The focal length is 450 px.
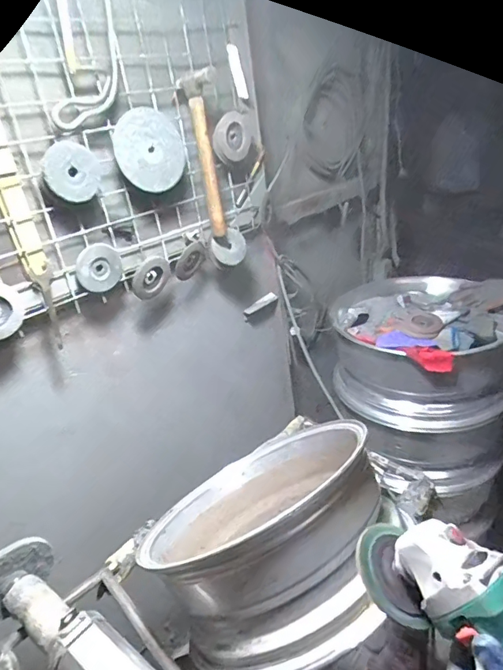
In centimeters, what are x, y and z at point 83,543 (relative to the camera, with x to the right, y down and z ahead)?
(-37.6, 46.6, 101.1)

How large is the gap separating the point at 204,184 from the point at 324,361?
68.0 cm

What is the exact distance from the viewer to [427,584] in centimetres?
40.0

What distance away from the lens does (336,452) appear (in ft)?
2.81

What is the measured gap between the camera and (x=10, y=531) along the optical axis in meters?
0.91

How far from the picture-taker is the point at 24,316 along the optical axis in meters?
0.76

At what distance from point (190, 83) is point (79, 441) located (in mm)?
761

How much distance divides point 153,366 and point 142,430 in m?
0.16

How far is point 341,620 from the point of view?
1.920 ft

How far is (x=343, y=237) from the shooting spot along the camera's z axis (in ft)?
4.01

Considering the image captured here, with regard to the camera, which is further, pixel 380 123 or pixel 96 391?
pixel 380 123

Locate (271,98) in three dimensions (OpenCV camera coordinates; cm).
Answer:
(5.0, -59.4, 113.4)

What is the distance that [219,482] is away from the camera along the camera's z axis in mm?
929

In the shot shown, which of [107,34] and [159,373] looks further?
[159,373]

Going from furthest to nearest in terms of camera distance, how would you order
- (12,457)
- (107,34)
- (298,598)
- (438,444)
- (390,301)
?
(390,301), (438,444), (12,457), (107,34), (298,598)

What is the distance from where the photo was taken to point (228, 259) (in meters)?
1.00

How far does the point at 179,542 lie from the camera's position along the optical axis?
2.770 feet

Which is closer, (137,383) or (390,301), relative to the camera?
(137,383)

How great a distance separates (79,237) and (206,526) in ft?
1.94

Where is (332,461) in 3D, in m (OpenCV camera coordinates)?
(0.154, 0.240, 0.858)

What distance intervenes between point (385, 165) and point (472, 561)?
47.41 inches

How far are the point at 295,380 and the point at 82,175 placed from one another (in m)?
0.75

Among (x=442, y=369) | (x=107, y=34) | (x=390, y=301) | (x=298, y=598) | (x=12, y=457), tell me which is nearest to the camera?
(x=298, y=598)
